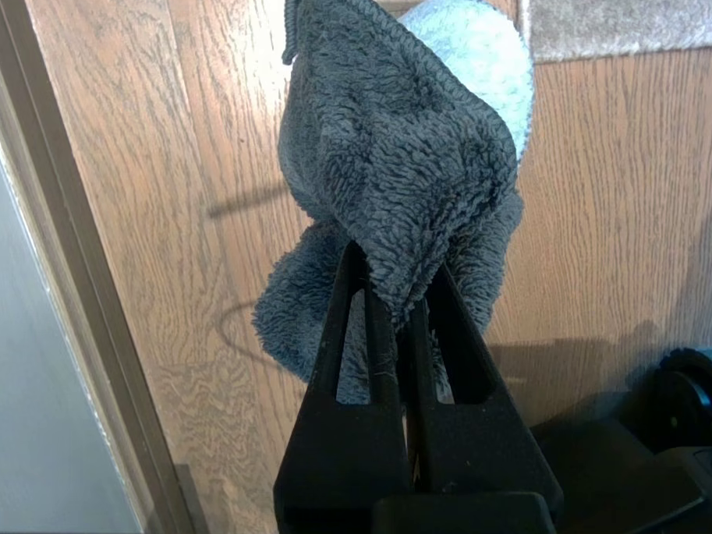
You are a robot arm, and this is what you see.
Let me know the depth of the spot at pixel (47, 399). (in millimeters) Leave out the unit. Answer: 427
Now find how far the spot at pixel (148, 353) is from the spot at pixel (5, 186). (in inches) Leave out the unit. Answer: 9.0
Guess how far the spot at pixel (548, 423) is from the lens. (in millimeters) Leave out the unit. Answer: 585
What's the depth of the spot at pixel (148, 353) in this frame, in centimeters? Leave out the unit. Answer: 55.2
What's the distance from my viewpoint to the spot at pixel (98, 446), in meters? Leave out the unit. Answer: 0.494
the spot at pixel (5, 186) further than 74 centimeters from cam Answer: no
